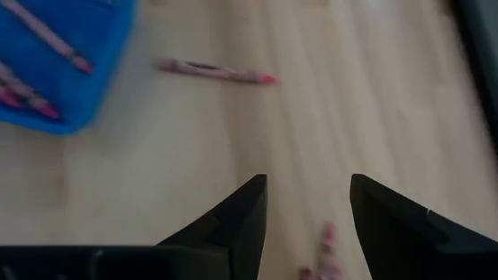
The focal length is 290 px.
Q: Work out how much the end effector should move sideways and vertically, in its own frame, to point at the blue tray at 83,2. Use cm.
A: 15.5 cm left, then 7.2 cm up
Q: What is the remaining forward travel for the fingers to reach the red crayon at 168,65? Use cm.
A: 13.2 cm
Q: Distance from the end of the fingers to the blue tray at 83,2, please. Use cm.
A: 21.7 cm
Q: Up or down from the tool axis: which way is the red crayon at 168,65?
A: up
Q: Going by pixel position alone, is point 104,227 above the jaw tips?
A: no
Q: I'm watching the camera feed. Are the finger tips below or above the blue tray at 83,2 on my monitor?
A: below
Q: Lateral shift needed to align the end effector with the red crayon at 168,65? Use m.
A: 0.099 m left
